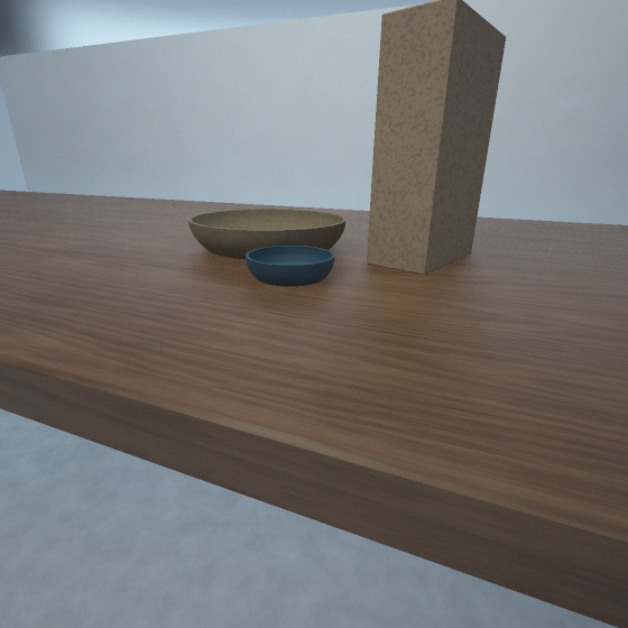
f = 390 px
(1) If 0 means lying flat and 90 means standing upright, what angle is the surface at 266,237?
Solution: 79°
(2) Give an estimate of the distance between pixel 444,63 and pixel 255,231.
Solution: 0.162 m
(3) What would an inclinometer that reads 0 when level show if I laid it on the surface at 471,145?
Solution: 90°
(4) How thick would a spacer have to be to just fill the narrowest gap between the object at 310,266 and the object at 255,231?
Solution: 0.007 m
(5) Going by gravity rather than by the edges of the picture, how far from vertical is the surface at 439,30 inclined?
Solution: 0°
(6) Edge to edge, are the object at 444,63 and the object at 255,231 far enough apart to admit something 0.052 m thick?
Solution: no
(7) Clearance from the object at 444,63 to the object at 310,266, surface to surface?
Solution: 0.039 m
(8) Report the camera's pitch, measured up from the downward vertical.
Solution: 69°
